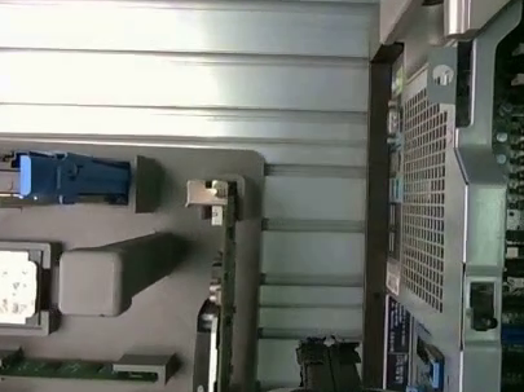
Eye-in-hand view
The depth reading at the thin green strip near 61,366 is 36.0 cm.
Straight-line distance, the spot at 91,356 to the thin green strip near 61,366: 2.1 cm.
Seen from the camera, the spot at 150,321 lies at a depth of 37.1 cm.
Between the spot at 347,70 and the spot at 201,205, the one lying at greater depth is the spot at 347,70.
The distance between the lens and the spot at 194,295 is 37.0 cm.
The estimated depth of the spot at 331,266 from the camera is 36.8 cm.
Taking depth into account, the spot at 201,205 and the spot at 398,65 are 16.9 cm apart.
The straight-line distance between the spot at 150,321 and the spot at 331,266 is 13.7 cm.
